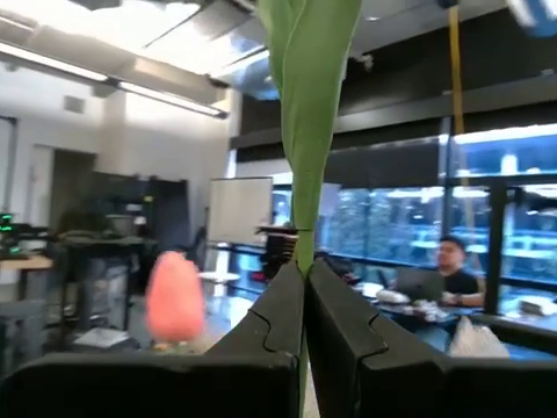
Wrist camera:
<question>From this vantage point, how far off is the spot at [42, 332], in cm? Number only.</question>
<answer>250.2</answer>
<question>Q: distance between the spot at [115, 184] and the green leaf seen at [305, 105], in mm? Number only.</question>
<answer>2938</answer>
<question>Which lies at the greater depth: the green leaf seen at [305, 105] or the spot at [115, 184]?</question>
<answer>spot at [115, 184]</answer>
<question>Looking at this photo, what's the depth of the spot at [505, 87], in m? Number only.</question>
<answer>3.091</answer>
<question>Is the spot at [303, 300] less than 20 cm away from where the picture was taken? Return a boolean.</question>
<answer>True</answer>
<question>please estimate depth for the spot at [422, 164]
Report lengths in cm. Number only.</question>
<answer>352.1</answer>
